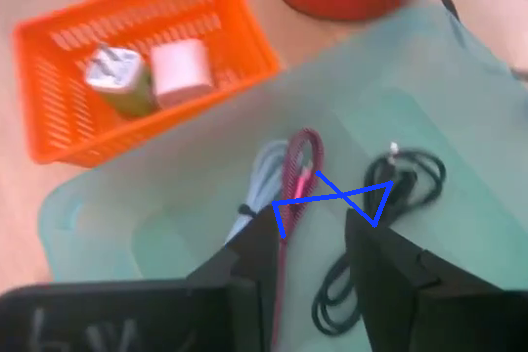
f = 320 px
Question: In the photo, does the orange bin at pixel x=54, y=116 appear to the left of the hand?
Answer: yes

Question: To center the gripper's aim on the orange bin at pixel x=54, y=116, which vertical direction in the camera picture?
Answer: up

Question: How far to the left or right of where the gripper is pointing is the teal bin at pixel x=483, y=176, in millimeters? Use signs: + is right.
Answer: 133

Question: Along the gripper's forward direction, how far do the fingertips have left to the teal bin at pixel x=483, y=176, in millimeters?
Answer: 121

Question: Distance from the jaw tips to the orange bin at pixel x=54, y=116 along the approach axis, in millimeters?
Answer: 113

